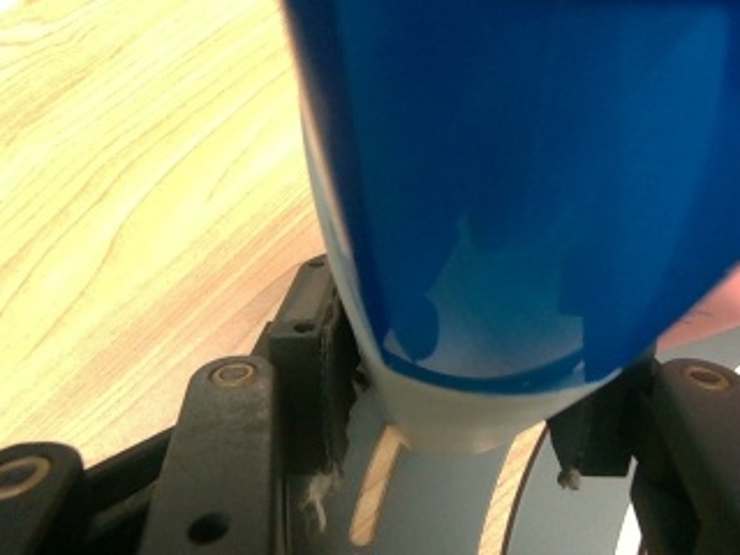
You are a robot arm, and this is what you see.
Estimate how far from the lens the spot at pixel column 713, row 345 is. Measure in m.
0.167 meters from the camera.
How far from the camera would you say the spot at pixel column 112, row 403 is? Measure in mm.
177 millimeters or so.
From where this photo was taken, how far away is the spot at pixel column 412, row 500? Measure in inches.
About 6.3 inches from the camera.
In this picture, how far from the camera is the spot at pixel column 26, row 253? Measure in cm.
19.7 centimeters, roughly.
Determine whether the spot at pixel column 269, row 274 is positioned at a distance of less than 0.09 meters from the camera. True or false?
false
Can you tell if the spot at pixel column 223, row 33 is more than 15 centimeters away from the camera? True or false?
true
